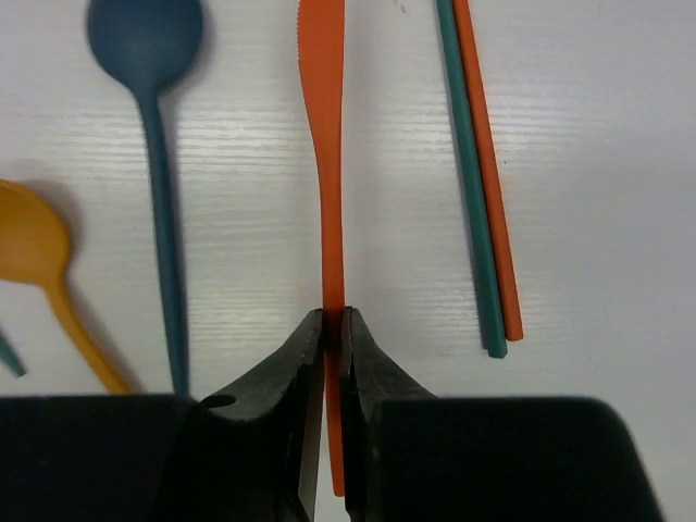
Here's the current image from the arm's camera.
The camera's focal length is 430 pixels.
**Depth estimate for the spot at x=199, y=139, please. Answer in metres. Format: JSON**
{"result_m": 0.162}

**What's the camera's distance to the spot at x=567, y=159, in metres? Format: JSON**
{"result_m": 0.164}

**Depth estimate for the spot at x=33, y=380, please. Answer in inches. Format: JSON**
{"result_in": 7.1}

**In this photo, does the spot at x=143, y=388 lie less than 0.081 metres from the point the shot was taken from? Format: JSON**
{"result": false}

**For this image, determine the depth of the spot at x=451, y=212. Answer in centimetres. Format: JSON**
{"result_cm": 16.8}

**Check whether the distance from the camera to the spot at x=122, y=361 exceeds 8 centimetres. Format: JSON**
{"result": true}

